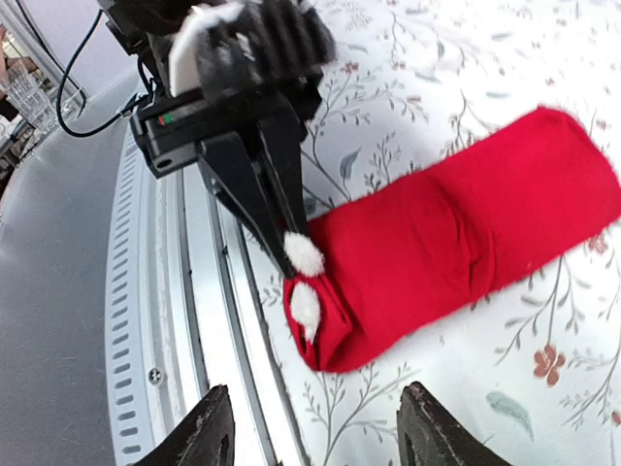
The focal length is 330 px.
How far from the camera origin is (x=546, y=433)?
0.101 m

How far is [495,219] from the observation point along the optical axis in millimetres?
154

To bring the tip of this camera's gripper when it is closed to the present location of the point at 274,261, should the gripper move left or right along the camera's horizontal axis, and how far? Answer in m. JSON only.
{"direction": "left", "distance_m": 0.021}

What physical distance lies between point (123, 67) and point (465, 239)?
681mm

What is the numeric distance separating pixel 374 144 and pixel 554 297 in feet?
0.490

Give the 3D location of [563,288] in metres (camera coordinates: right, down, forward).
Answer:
(0.125, 0.029, 0.131)

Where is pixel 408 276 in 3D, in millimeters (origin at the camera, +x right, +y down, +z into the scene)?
(46, 22, 152)

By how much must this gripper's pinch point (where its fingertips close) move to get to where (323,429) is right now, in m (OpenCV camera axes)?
(0.004, 0.041, 0.044)

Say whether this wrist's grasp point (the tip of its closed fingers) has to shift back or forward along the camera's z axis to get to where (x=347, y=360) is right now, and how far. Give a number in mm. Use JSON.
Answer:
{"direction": "forward", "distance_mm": 52}

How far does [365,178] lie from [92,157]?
0.377 m

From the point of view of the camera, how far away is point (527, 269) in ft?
0.457

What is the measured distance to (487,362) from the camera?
12.9 cm

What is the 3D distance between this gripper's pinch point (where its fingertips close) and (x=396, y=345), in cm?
6.7

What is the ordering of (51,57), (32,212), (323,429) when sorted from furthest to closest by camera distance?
(51,57), (32,212), (323,429)

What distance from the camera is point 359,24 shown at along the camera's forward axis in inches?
12.87

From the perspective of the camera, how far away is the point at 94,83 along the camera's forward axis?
537mm

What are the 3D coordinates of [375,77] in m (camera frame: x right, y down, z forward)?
(0.055, -0.132, 0.261)

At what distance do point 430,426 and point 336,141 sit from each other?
0.200 m

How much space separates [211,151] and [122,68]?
59.6cm

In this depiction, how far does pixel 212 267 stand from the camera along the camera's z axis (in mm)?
209

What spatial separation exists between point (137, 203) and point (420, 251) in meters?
0.245

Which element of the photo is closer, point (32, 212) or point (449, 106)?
point (449, 106)

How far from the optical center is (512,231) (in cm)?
14.9

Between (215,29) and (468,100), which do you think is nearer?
(215,29)

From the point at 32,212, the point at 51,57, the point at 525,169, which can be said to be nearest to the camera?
the point at 525,169

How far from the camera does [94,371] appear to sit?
0.192m

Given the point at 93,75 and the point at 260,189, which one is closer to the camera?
the point at 260,189
